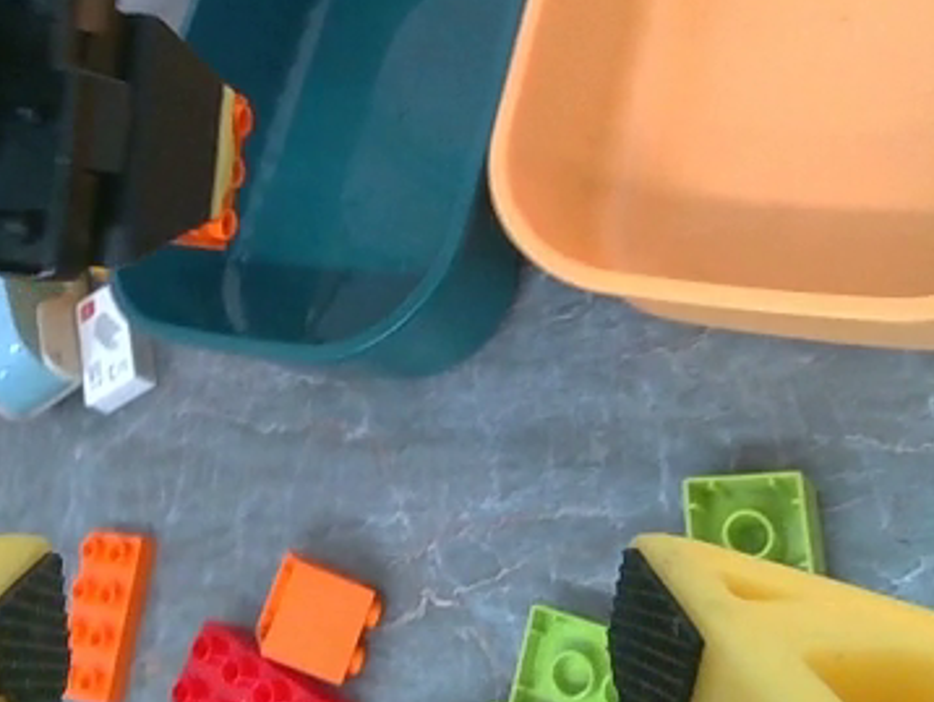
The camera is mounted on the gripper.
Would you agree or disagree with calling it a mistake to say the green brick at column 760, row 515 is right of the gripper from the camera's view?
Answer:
disagree
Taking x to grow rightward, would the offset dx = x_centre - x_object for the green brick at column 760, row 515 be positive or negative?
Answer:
negative
